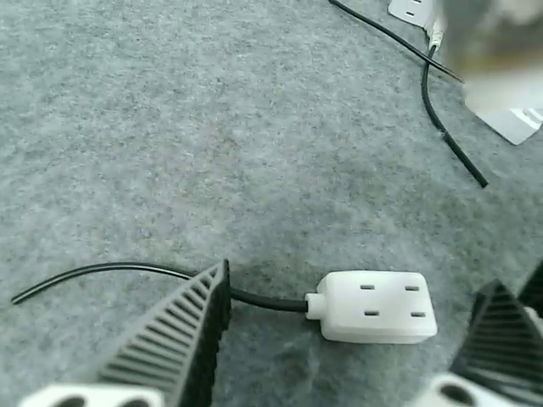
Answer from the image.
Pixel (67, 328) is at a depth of 0.160 metres.
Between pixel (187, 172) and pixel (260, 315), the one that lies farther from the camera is pixel (187, 172).
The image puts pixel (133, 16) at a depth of 0.266 metres.
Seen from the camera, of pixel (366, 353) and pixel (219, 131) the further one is pixel (219, 131).
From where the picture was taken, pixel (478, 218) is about 0.230 metres away.
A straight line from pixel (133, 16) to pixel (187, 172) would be 0.136 metres long.
